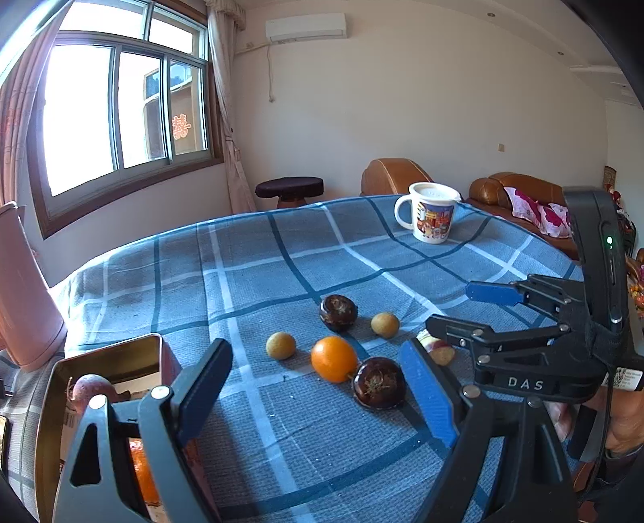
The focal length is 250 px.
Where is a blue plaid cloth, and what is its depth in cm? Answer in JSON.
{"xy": [289, 447], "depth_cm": 14.2}
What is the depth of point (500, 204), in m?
1.821
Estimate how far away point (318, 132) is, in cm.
214.5
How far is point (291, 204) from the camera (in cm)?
210.0
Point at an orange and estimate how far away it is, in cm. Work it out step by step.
Pixel: (334, 360)
Opposite edges: (314, 369), (353, 349)
Apparent span = √((353 - 314)² + (369 - 349)²) = 44 px
Real span ≈ 3.5 cm
Depth = focal length · real span / apparent span = 250 · 3.5 / 44 = 19.9 cm
